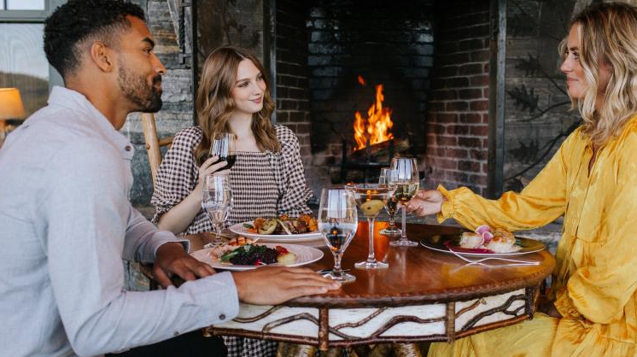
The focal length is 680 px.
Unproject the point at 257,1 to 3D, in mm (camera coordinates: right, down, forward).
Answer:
(-336, -978, 3769)

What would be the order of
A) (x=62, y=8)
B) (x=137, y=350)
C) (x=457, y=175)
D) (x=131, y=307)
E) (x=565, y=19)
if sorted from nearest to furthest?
(x=131, y=307) → (x=62, y=8) → (x=137, y=350) → (x=565, y=19) → (x=457, y=175)

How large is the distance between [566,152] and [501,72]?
190 centimetres

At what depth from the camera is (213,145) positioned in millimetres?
2100

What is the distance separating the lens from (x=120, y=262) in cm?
124

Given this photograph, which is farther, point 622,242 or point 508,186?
point 508,186

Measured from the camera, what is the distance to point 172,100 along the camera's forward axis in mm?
3783

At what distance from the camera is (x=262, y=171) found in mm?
2738

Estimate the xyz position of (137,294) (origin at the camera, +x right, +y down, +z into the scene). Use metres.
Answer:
(-0.32, 0.21, 1.24)

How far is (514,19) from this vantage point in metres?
3.87

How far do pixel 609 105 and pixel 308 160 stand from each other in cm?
298

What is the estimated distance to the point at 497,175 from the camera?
3.97m

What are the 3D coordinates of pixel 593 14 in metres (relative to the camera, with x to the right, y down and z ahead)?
(0.78, -0.47, 1.91)

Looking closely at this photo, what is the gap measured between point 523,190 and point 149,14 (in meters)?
2.44

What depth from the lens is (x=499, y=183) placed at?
13.0ft

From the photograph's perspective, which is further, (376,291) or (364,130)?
(364,130)

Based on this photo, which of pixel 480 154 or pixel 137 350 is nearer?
pixel 137 350

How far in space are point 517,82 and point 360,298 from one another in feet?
9.40

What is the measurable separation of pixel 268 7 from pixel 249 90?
124 cm

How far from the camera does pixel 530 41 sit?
385 cm

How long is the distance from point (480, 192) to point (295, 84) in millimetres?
1400

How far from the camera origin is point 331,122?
15.5 feet

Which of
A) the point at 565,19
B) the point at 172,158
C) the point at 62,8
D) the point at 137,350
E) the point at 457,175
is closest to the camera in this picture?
the point at 62,8
